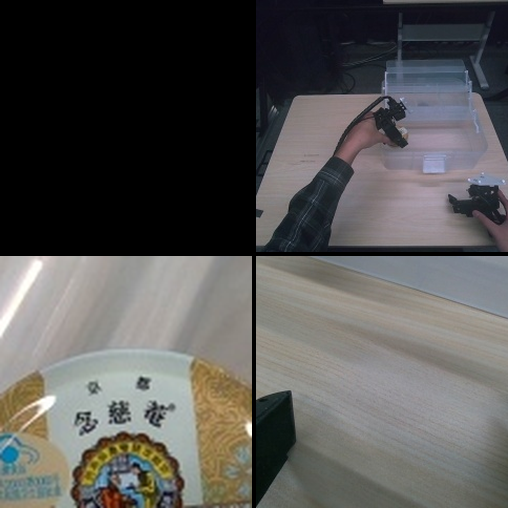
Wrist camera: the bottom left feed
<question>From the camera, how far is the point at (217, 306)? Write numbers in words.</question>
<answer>Two hundred forty-two millimetres</answer>
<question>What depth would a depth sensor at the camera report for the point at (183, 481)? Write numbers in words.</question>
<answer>Seventy-nine millimetres</answer>
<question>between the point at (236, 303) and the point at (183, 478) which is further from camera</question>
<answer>The point at (236, 303)</answer>
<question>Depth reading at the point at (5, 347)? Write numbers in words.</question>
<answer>Two hundred twenty-six millimetres</answer>
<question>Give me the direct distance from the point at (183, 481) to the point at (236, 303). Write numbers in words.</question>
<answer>One hundred seventy-six millimetres</answer>
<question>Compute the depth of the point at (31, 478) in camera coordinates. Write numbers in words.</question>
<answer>Seventy-seven millimetres</answer>
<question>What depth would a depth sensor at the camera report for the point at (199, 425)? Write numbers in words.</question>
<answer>Eighty millimetres</answer>
